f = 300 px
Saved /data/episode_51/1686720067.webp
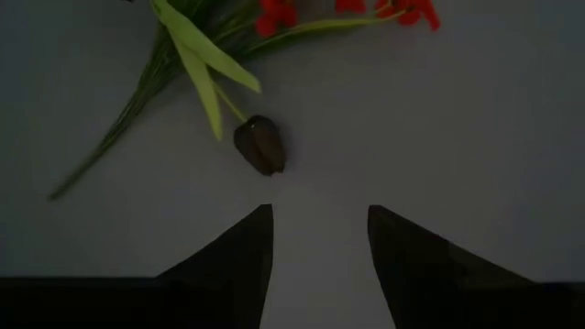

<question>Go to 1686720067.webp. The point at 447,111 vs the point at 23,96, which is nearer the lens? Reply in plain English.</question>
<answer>Of the point at 23,96 and the point at 447,111, the one nearer the lens is the point at 447,111.</answer>
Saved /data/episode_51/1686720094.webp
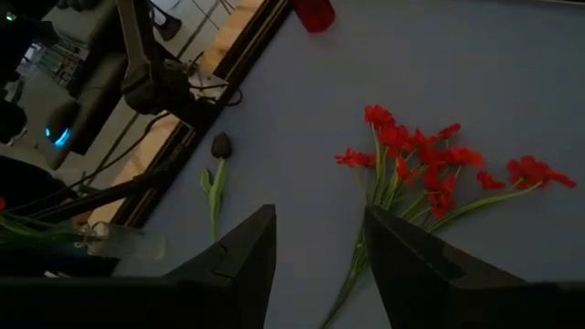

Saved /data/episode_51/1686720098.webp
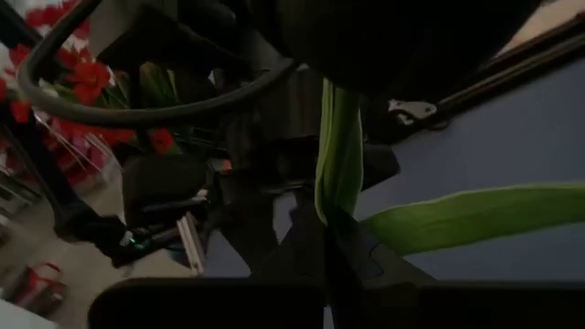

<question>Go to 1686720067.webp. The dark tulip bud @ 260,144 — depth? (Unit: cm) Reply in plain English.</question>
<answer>The dark tulip bud @ 260,144 sits 21.7 centimetres from the camera.</answer>
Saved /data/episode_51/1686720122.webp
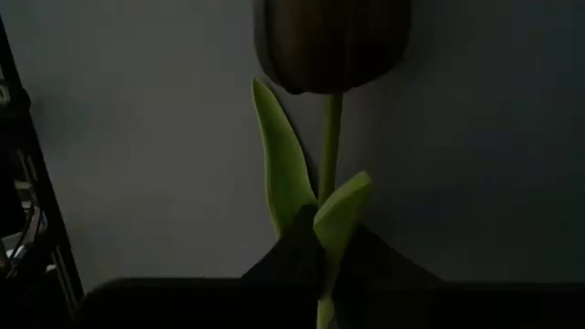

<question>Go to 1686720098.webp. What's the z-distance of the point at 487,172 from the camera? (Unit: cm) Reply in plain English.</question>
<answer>Along the camera's viewing axis, the point at 487,172 is 35.1 centimetres out.</answer>
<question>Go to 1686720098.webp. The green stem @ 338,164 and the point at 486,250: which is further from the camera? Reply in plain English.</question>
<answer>Of the pair the green stem @ 338,164 and the point at 486,250, the one farther out is the point at 486,250.</answer>
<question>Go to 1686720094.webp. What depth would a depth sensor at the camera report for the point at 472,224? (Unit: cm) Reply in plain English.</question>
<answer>The camera sees the point at 472,224 at a depth of 31.2 centimetres.</answer>
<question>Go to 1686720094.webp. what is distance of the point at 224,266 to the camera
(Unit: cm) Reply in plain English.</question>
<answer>The point at 224,266 has a depth from the camera of 6.2 centimetres.</answer>
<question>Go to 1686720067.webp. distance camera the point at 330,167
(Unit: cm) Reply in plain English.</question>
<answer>The distance between the lens and the point at 330,167 is 23.6 centimetres.</answer>
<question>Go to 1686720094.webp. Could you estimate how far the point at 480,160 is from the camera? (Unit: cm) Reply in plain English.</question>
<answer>Seen from the camera, the point at 480,160 lies at a depth of 32.7 centimetres.</answer>
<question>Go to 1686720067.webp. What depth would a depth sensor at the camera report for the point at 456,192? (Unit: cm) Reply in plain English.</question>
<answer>The range from the camera to the point at 456,192 is 21.8 centimetres.</answer>
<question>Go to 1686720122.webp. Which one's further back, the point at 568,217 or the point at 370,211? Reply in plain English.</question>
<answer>Measured from the camera, the farther of the point at 568,217 and the point at 370,211 is the point at 370,211.</answer>
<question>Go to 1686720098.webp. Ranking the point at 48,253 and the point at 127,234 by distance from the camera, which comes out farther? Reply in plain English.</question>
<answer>Between the point at 48,253 and the point at 127,234, the object deeper in the scene is the point at 48,253.</answer>
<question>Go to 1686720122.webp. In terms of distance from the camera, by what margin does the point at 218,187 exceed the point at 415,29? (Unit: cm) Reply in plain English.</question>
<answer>The point at 218,187 is more remote from the camera than the point at 415,29 by 7.3 centimetres.</answer>
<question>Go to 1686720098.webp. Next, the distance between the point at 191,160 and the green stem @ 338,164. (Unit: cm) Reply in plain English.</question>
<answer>The straight-line distance between the point at 191,160 and the green stem @ 338,164 is 10.6 centimetres.</answer>
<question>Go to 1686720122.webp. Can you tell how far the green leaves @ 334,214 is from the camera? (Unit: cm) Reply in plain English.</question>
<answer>From where the picture was taken, the green leaves @ 334,214 is about 8.3 centimetres away.</answer>
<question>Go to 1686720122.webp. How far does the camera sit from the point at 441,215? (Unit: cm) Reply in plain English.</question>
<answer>From the lens, the point at 441,215 is about 8.4 centimetres away.</answer>
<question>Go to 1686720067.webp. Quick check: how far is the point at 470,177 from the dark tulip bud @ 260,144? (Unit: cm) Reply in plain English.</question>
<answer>The point at 470,177 and the dark tulip bud @ 260,144 are 15.5 centimetres apart.</answer>
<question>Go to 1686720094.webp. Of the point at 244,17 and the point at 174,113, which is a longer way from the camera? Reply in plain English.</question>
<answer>Of the point at 244,17 and the point at 174,113, the one with the larger depth is the point at 244,17.</answer>
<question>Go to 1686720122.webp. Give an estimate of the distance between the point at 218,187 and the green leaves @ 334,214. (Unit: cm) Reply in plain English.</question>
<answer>distance from the point at 218,187 to the green leaves @ 334,214 is roughly 8.2 centimetres</answer>
